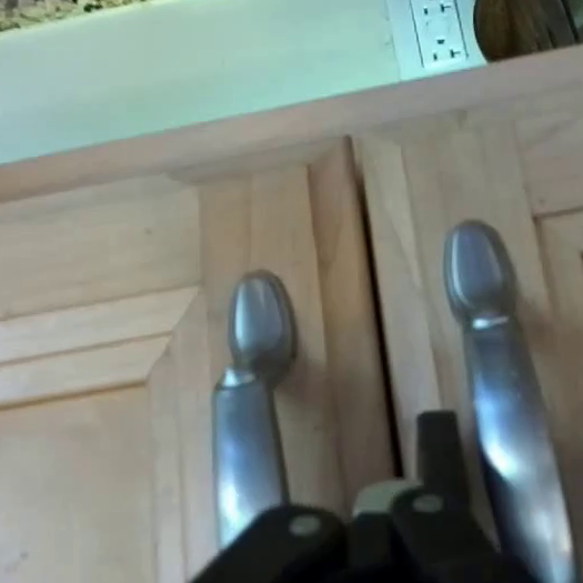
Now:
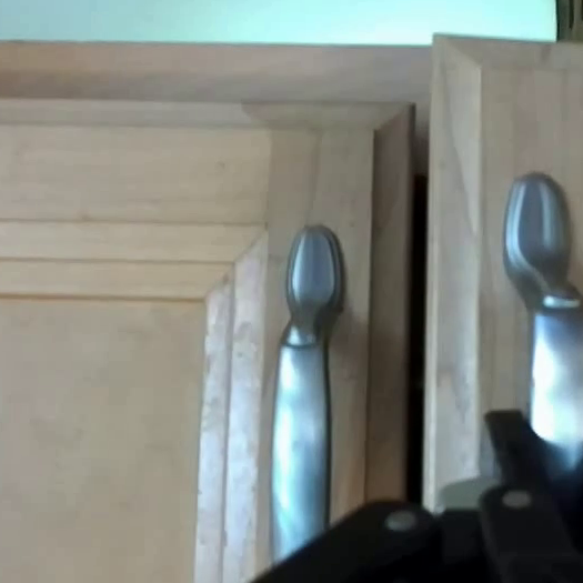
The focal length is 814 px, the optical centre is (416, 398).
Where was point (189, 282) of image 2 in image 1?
[128, 363]
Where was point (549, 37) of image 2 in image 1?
hidden
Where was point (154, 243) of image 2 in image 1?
[86, 327]
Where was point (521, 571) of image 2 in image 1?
on the gripper
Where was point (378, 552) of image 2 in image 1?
on the gripper
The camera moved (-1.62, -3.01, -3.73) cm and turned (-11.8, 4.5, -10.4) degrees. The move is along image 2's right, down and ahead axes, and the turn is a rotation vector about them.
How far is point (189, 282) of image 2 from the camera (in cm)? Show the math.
Match in image 1: (128, 363)
Lens distortion: small
Corrected for the turn = (128, 363) rotated by (11.8, -4.5, 10.4) degrees = (69, 126)
Disparity in y = 126 - 282 = -156 px
Pixels from centre = 126 - 398 = -272 px
Depth = (focal length · move down - pixels from centre · move ahead) / disparity = (814 · (-3.01) - (-272) · (-3.73)) / (-156) = (-2450.14 - 1014.56) / (-156) = -3464.7 / (-156) = 22.2 cm
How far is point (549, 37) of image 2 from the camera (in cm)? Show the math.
Match in image 1: hidden, so can't triangulate
Depth ≈ 56.2 cm
